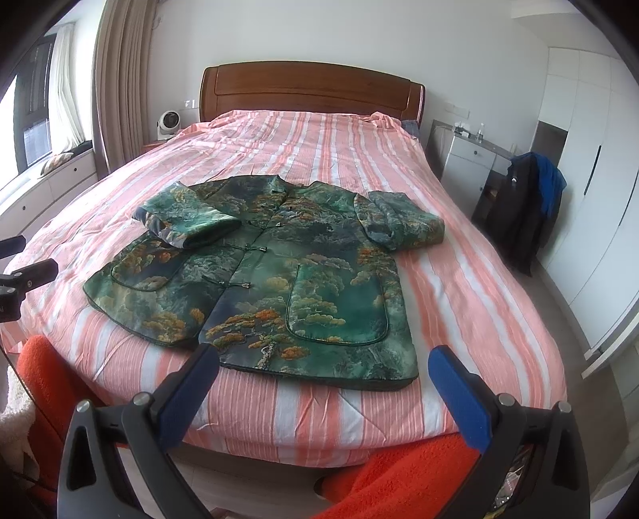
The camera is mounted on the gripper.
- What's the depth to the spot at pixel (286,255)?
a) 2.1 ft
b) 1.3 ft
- b
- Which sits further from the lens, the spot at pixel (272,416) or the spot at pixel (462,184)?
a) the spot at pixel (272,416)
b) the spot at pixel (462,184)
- b
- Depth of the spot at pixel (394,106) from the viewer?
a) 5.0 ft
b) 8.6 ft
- a
